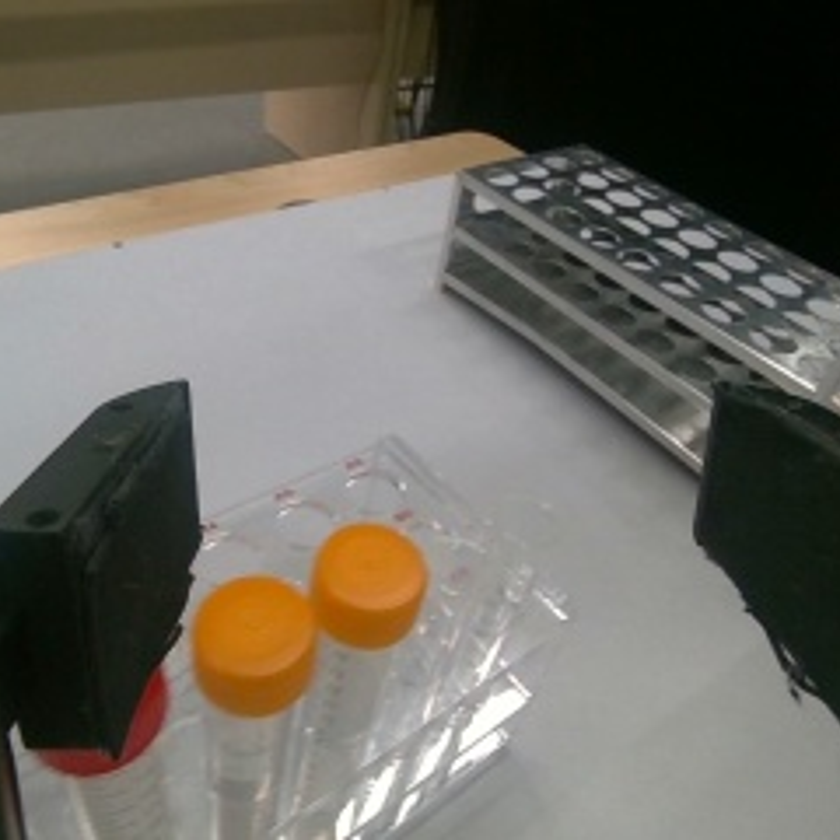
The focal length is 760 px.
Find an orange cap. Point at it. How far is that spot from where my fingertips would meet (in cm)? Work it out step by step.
Where the fingertips would meet: at (438, 433), depth: about 11.2 cm
Orange cap: at (253, 621), depth: about 12.3 cm
Ahead = object depth - fingertip depth = 12.3 - 11.2 = 1.1 cm
Right of the fingertips: about -2.9 cm
Down from the fingertips: about 3.1 cm
Straight-line distance = sqrt(ahead^2 + right^2 + down^2) = sqrt(1.1^2 + (-2.9)^2 + 3.1^2) = 4.4 cm
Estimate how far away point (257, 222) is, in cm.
48.3
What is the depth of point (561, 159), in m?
0.430
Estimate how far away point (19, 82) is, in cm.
139.4
